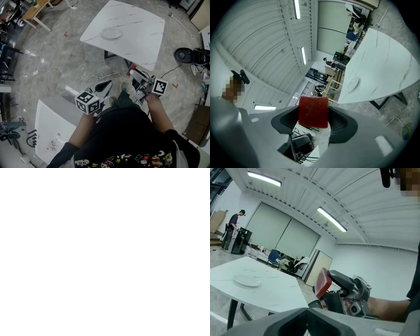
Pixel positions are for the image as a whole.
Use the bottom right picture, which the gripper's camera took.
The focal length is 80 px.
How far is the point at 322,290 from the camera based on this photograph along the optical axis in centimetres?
19.2

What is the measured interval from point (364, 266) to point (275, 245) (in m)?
4.133

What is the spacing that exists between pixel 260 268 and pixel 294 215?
3.686m

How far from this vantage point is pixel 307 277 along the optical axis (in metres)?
3.612

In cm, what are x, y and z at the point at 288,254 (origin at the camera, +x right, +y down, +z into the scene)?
(-141.9, 11.8, 393.3)

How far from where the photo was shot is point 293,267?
10.471ft

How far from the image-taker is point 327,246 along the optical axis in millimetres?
4479

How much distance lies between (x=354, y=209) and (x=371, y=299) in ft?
8.515

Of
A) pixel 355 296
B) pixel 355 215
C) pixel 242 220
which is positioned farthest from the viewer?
pixel 242 220

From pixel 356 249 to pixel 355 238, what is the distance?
1.693 ft

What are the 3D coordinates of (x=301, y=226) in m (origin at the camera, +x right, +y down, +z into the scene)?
(-0.709, -1.395, 4.129)

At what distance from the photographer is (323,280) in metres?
0.196

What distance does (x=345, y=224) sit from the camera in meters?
3.021

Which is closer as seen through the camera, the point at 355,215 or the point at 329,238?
the point at 355,215

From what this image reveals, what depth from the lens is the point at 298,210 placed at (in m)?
3.728

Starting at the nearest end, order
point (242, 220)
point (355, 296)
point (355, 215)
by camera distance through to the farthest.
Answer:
point (355, 296)
point (355, 215)
point (242, 220)

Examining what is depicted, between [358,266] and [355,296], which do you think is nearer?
[355,296]

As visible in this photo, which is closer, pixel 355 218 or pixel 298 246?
pixel 355 218

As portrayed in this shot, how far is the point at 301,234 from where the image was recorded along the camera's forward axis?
4.157 m

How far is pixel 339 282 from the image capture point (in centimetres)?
19.5

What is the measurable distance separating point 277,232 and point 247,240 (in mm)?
1489

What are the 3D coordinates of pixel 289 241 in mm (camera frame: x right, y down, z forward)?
(-1310, -603, 3945)

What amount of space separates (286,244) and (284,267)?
1.272 metres
